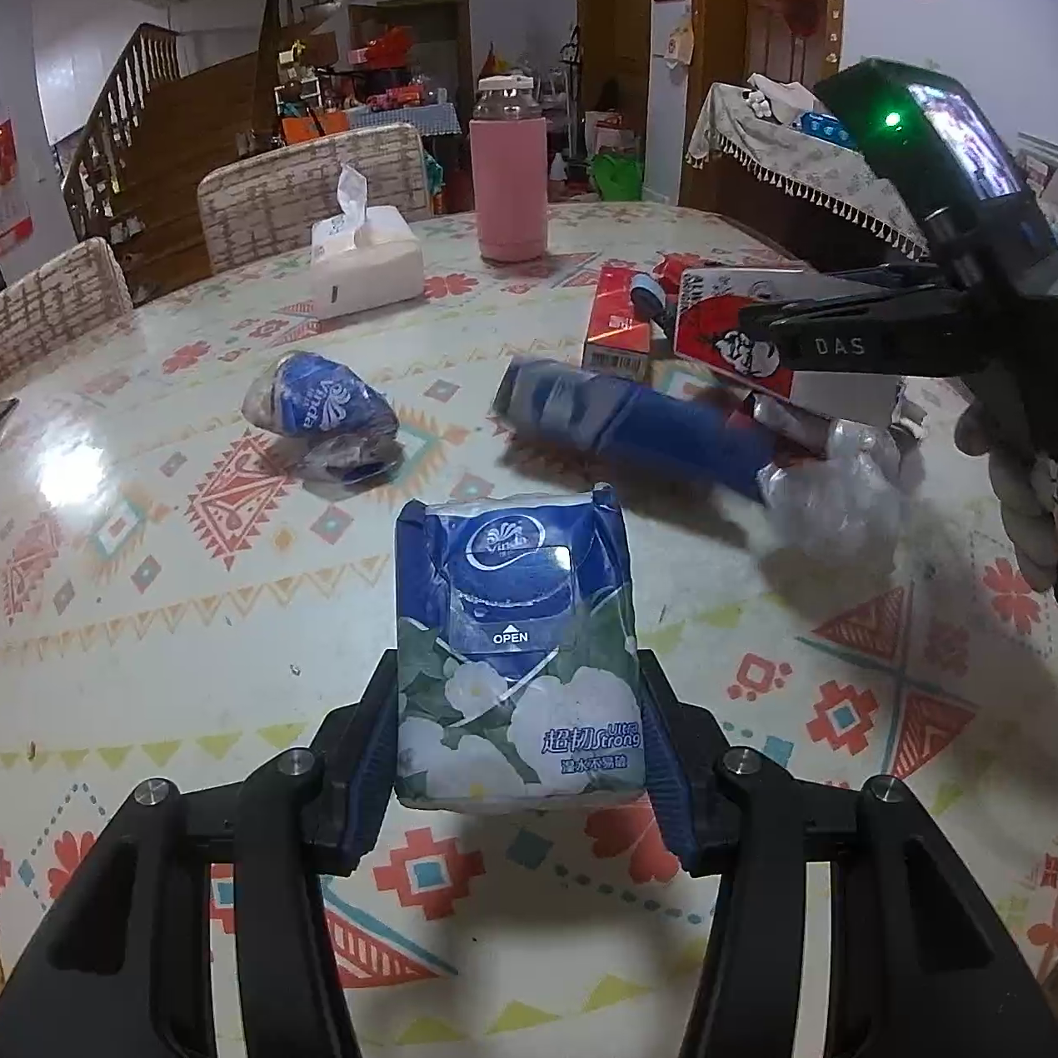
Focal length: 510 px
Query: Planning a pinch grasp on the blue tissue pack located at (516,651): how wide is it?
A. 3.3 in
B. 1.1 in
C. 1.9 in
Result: C
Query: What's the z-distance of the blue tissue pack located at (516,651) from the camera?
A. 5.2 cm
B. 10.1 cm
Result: B
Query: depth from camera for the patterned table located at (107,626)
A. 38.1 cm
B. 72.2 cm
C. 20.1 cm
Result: C
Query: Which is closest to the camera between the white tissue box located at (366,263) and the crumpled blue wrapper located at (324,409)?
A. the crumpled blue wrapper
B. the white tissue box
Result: A
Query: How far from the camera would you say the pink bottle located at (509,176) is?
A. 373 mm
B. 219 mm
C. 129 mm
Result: A
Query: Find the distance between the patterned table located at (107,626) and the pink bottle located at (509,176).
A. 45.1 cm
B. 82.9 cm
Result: A
